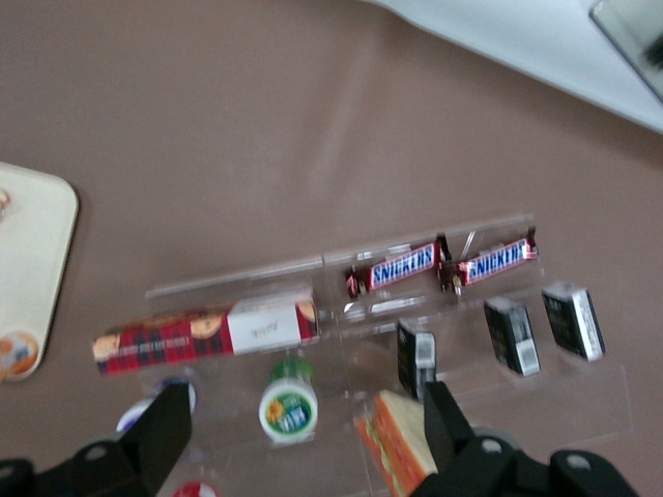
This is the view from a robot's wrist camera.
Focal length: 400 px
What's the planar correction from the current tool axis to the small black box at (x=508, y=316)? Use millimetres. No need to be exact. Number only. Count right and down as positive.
(187, 49)
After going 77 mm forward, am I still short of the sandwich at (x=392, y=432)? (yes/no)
Yes.
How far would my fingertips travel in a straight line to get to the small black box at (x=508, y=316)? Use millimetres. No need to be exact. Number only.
320
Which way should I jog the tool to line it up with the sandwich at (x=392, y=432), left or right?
right
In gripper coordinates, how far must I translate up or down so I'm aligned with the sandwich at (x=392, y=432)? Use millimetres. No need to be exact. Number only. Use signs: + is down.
133
